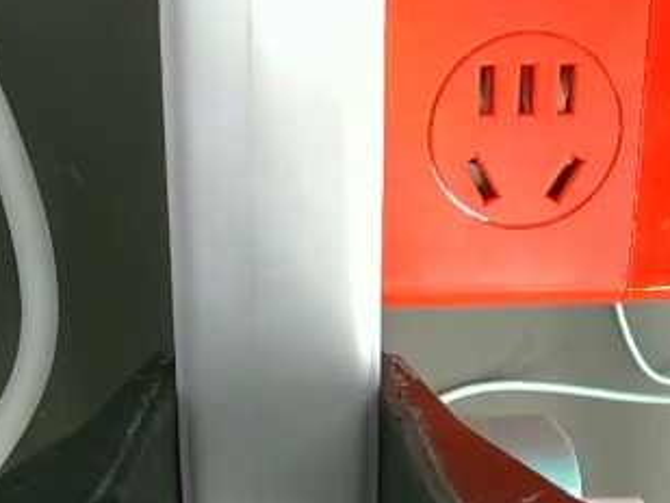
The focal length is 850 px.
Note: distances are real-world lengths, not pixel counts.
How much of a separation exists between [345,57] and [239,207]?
0.02 meters

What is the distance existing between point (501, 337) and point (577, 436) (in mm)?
80

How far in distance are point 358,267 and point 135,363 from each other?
0.09 m

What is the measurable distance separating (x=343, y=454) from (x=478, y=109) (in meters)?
0.06

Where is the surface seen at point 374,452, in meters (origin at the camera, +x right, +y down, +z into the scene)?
(0.005, 0.029, 0.122)

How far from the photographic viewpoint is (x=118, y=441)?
0.10 meters

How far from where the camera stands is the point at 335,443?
11.8cm

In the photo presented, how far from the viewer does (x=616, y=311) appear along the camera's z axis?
36.9 centimetres

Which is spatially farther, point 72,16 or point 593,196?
point 72,16

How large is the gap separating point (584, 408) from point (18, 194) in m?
0.27

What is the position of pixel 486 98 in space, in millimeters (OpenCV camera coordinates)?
(23, -23, 133)

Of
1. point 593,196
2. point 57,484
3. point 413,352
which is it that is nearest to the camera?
point 57,484

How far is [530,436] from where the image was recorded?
180 mm

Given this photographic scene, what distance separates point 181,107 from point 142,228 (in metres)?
0.09

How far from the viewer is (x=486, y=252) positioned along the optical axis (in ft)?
0.45

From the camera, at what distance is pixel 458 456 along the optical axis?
3.87 inches

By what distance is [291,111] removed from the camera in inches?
4.23

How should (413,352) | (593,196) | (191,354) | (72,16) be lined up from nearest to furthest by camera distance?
(191,354) < (593,196) < (72,16) < (413,352)

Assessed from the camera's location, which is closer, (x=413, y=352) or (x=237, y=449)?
(x=237, y=449)

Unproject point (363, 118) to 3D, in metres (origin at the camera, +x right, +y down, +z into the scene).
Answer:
(0.003, -0.017, 0.110)

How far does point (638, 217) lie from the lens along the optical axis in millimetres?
139

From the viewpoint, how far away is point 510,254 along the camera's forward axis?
0.14m

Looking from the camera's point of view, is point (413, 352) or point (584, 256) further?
point (413, 352)
